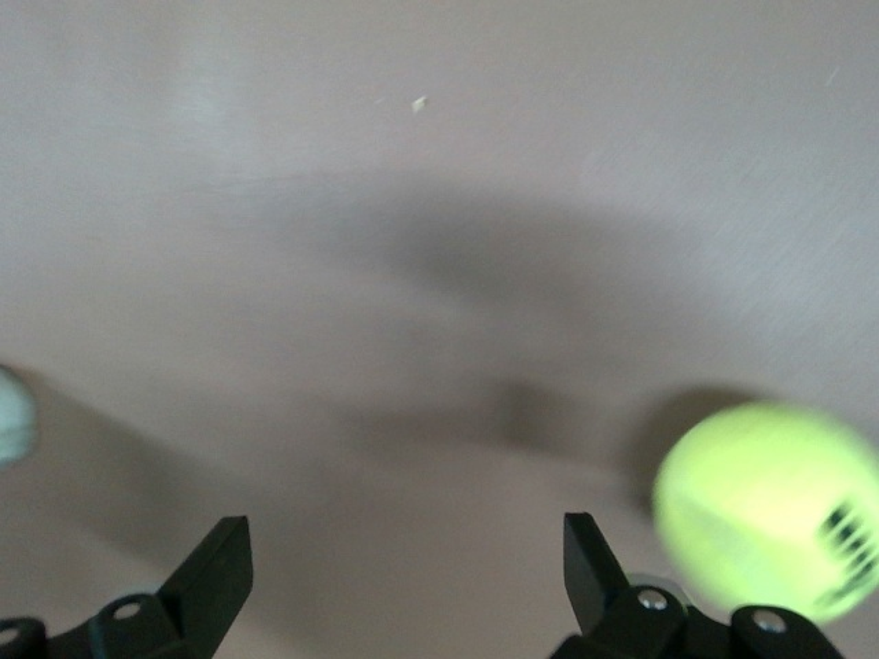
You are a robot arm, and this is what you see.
* **end-effector offset to the tennis ball at column 767, row 490:** Right: 10.7 cm, up: 1.4 cm and back: 0.8 cm.
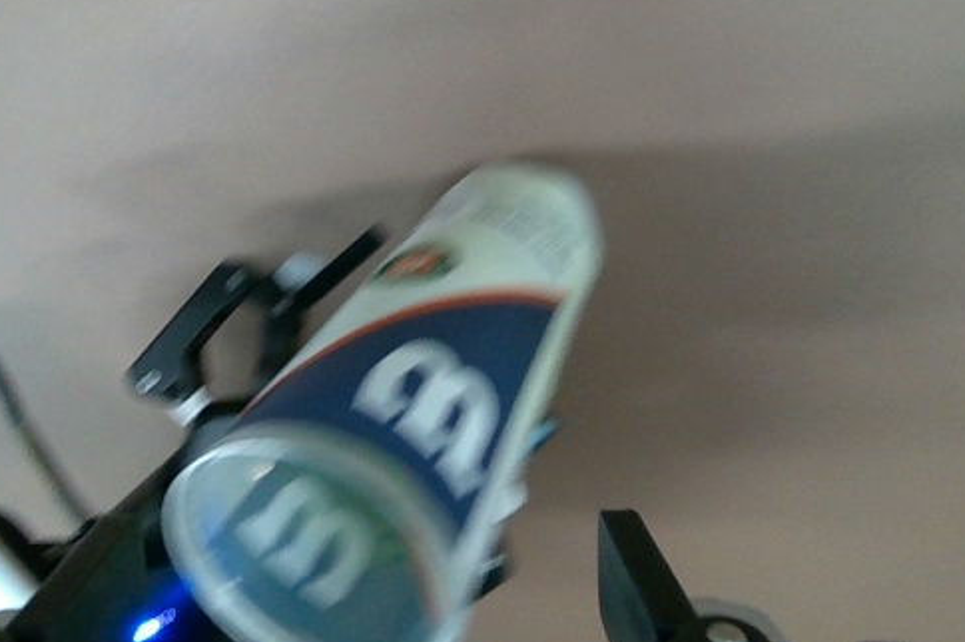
* **end-effector offset to the can at column 331, row 529:** Left: 1.2 cm, down: 1.6 cm and forward: 2.9 cm.
